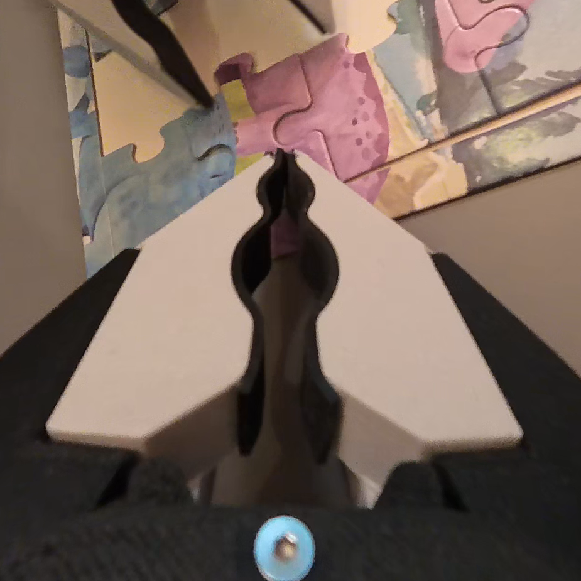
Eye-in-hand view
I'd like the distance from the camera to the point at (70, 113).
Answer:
20.4 cm
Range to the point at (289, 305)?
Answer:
15.6 cm
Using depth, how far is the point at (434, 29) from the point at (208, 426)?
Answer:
12.2 cm
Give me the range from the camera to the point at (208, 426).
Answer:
7.3 cm
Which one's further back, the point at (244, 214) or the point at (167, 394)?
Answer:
the point at (244, 214)
